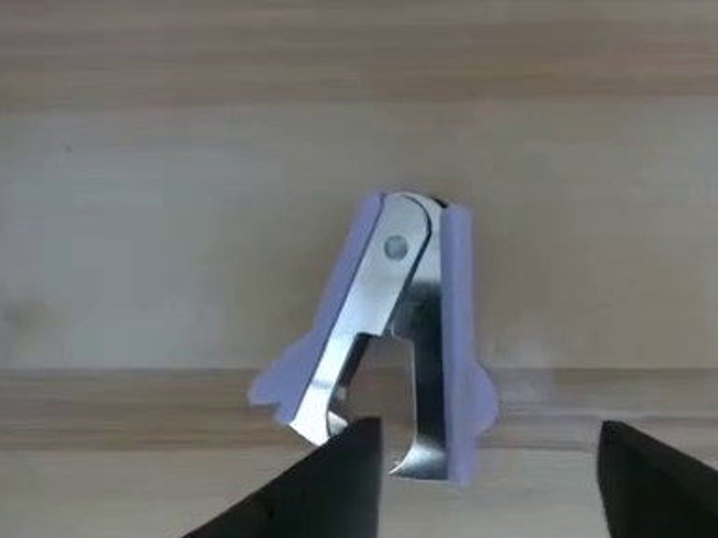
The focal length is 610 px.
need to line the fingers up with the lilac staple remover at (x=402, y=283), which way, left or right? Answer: left
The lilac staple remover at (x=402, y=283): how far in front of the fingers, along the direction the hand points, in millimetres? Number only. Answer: 19
